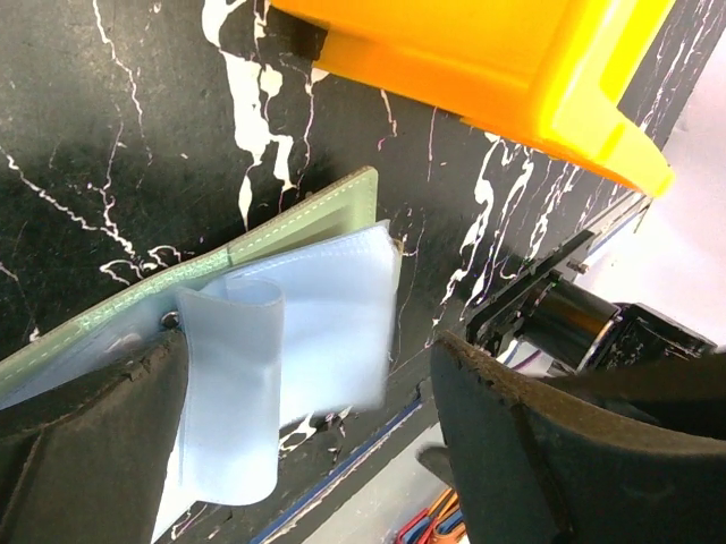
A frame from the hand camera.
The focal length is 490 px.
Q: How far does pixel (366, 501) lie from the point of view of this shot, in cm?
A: Close to 39.6 cm.
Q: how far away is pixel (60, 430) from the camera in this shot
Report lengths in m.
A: Its depth is about 0.070 m.
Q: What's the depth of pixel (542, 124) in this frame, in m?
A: It's 0.071 m away.
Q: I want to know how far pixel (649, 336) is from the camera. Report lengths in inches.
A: 14.2 in or so.
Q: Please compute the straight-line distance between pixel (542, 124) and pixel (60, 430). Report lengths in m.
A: Straight line: 0.084 m.
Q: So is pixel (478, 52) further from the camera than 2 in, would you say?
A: Yep
